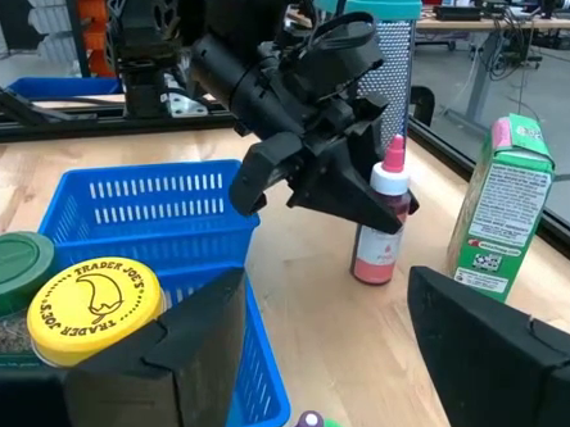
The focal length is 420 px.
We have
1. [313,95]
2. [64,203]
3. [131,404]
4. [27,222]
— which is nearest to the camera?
[131,404]

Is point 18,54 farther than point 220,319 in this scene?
Yes

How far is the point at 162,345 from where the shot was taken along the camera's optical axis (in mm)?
64

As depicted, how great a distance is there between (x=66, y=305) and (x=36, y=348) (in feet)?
0.056

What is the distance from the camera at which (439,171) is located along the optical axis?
51.2 cm

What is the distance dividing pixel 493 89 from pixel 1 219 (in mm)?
3970

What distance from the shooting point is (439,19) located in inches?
91.38

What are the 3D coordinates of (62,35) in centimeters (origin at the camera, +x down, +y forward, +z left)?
(-105.5, 244.3, 131.8)

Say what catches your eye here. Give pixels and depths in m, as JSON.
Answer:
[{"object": "yellow-lidded jar", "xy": [99, 305], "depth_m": 0.158}]

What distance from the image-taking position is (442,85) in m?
3.556

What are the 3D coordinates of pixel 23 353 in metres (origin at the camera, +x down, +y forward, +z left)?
(0.061, 0.178, 0.113)

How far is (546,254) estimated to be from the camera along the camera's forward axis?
0.374m

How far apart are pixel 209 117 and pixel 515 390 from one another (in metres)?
0.572

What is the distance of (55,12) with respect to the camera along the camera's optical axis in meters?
2.345

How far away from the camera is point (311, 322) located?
0.298 meters

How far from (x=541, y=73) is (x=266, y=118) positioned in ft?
15.863

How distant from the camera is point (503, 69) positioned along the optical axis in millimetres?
3488

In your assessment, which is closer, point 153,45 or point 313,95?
point 313,95
